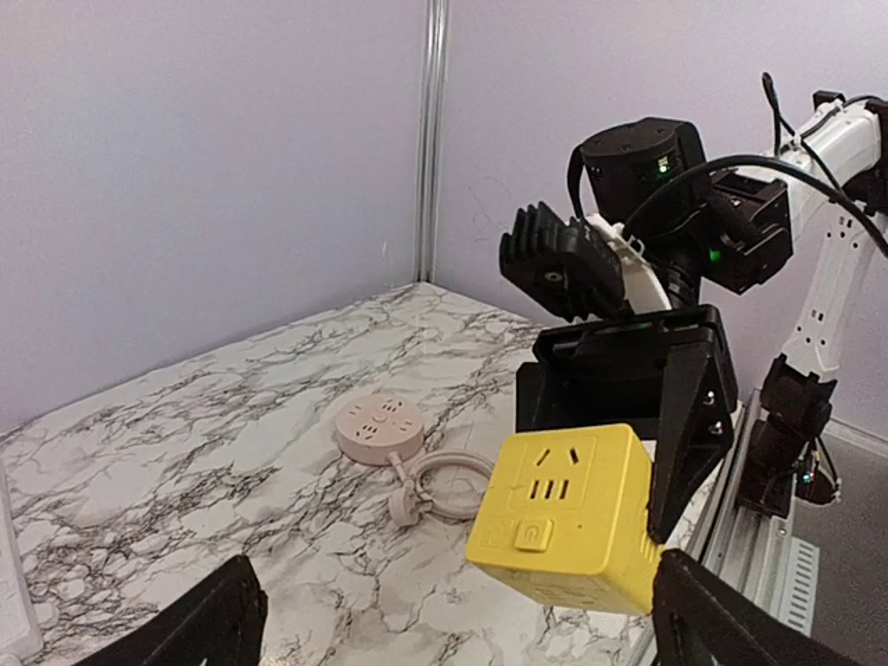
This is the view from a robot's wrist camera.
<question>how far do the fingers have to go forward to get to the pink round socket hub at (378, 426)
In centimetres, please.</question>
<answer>36.2 centimetres.</answer>
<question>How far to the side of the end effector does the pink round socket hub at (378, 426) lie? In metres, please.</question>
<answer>Left by 0.085 metres.</answer>
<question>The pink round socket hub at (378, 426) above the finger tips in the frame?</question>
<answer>Yes.</answer>
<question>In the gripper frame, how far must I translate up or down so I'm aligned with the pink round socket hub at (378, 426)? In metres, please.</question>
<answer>Down by 0.209 metres.</answer>
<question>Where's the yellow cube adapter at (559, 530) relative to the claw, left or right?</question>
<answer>Right.</answer>
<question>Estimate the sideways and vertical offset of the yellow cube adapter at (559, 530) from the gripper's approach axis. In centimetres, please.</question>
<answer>Right by 3.5 centimetres / down by 3.3 centimetres.</answer>
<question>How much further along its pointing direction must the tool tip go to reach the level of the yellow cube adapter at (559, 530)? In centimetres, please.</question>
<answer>4.6 centimetres.</answer>
